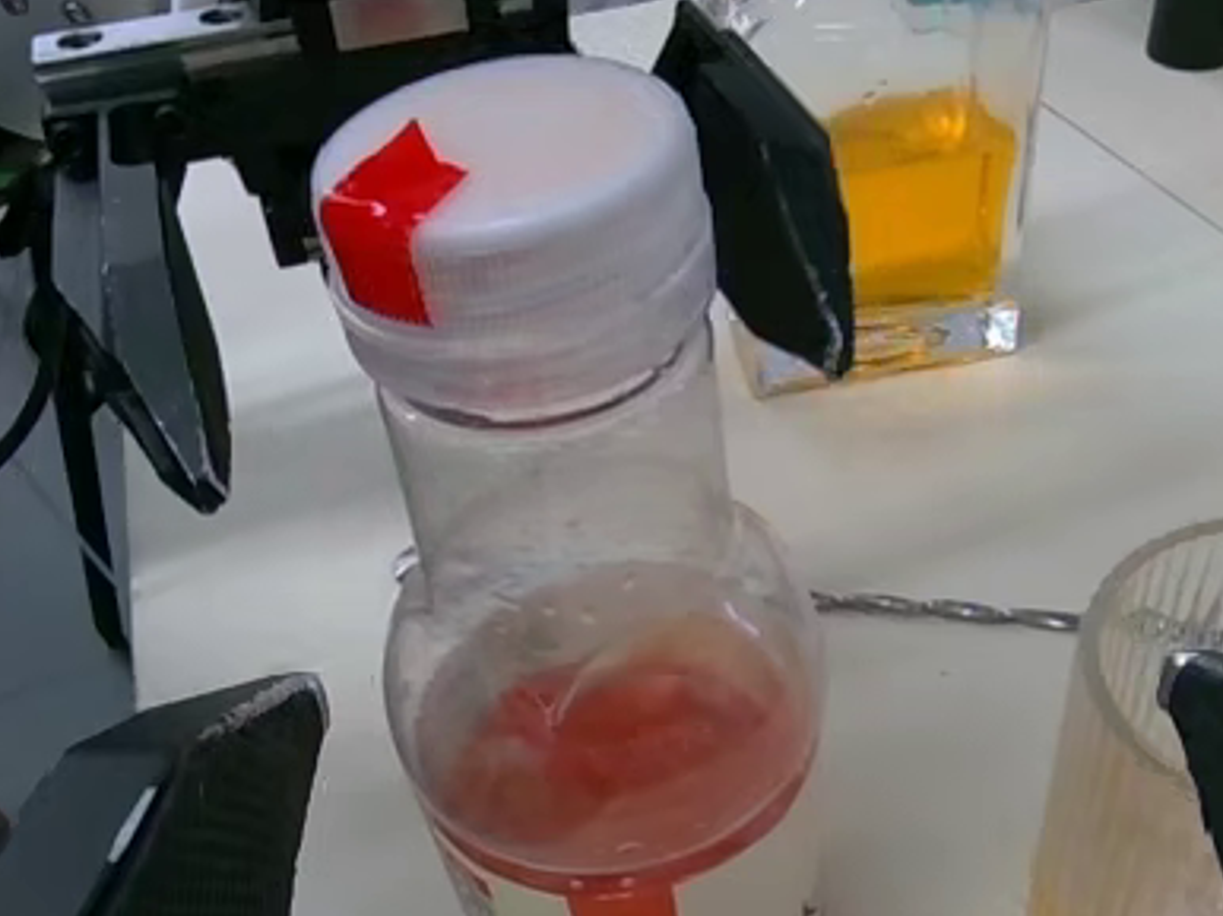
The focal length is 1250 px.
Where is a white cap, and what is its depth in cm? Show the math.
Location: (540, 242)
Endpoints: (329, 280), (704, 198)
Size in pixels = √((704 - 329)² + (280 - 198)²) = 384 px
Actual size ≈ 3.6 cm
Distance from the camera = focal length × actual size / size in pixels = 1250 × 3.6 / 384 = 11.7 cm
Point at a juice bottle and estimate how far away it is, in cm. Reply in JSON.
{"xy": [603, 632], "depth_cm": 15.1}
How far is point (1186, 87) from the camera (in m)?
0.52
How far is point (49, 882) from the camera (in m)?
0.07
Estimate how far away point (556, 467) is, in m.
0.13
